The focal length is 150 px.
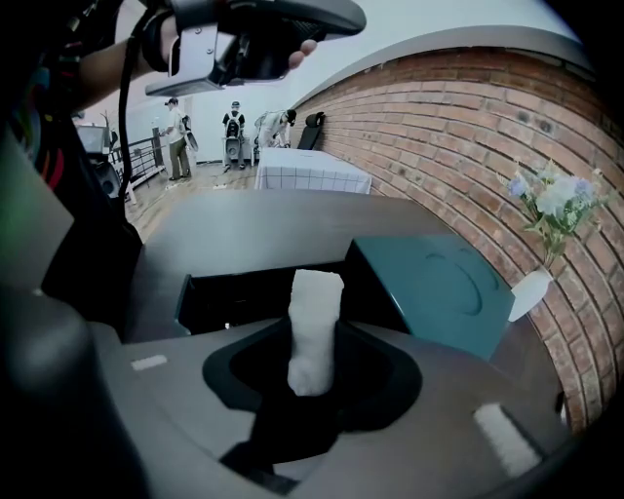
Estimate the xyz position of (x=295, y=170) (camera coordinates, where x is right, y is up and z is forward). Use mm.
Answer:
(-84, 352, 623)

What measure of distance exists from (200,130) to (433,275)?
456.8 cm

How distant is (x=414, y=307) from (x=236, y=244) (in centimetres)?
20.9

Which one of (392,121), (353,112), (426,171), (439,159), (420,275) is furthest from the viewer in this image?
(353,112)

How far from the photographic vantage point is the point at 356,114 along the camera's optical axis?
2.530ft

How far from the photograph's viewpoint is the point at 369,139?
2.363 feet

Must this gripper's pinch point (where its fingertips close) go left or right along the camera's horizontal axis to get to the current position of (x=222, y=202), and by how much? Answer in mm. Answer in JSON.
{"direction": "left", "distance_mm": 187}

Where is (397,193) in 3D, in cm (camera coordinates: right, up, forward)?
(38.4, 24.8, 60.4)

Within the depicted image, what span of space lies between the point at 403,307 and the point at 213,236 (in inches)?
9.49

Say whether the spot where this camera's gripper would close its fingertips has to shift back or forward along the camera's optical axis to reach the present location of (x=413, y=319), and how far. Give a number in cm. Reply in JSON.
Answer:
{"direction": "back", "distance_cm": 3.0}

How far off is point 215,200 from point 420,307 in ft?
1.235

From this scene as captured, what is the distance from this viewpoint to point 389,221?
1.068ft

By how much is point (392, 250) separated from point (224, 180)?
9.814 ft

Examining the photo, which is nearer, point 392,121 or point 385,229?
point 385,229

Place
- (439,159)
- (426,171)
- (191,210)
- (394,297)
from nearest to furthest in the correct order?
(394,297), (191,210), (439,159), (426,171)

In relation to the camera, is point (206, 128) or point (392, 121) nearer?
point (392, 121)

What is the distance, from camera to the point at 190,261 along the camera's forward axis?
0.150m

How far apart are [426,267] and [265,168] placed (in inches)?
26.26

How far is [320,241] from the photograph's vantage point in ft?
0.737

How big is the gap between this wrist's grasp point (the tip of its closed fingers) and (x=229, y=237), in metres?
0.162

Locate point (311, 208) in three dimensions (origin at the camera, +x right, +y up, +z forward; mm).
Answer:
(-6, 83, 306)

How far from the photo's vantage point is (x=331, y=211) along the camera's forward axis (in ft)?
1.014

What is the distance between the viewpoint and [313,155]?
3.201ft

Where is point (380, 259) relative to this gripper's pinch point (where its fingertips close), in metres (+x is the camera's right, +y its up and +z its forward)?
(0.062, 0.042, 0.009)

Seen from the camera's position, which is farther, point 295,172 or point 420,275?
point 295,172

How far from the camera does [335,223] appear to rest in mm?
275

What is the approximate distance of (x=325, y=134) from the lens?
1237 millimetres
